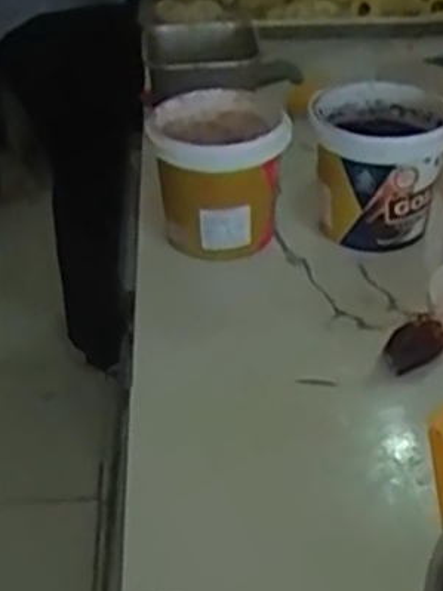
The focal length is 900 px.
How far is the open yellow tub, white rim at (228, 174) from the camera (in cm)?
87.0
